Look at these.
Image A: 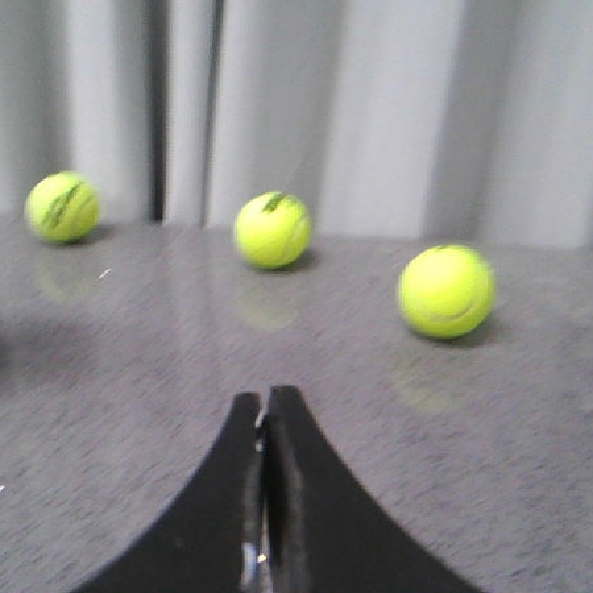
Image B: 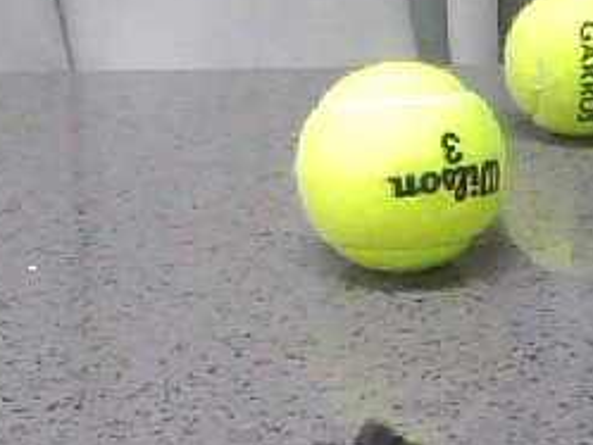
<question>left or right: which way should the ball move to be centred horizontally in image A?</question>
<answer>Left</answer>
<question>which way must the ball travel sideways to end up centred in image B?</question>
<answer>Left</answer>
